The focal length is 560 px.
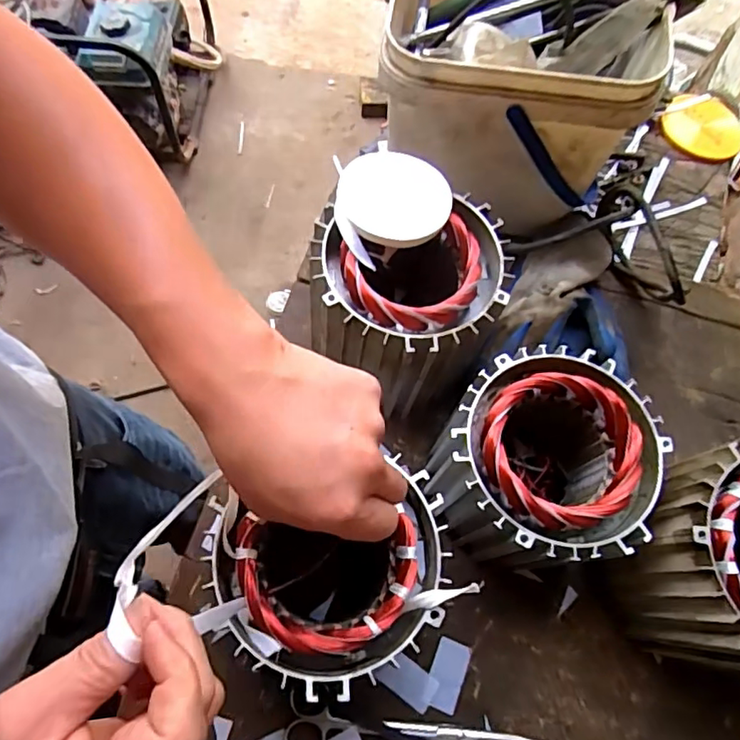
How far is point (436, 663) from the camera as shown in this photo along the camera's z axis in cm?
44.5

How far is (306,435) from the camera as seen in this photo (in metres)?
0.258

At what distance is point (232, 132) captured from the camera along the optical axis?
174.4 cm

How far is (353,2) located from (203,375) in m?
2.532

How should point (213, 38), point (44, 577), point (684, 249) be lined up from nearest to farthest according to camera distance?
1. point (44, 577)
2. point (684, 249)
3. point (213, 38)

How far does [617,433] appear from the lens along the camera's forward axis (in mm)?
385

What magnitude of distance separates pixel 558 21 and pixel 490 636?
19.45 inches

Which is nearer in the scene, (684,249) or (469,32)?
(469,32)

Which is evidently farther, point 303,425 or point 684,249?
point 684,249

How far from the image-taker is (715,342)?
0.540 m

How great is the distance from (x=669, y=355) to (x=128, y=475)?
508 mm

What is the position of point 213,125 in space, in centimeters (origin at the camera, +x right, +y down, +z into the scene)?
(-49.0, -76.4, 173.9)

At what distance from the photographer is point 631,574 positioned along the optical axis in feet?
1.331

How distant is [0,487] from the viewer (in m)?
0.298

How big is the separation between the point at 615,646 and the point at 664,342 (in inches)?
10.76

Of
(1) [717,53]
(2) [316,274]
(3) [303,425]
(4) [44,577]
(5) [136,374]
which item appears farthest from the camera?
(5) [136,374]

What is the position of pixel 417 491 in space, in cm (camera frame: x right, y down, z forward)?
(2.8, 7.3, 34.1)

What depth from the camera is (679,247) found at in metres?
0.586

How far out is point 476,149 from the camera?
0.469 m

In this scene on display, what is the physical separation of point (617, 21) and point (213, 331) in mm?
374

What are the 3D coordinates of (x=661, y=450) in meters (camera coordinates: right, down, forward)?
(0.191, 0.053, 0.377)

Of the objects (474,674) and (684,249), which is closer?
(474,674)

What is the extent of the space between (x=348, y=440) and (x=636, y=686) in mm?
350
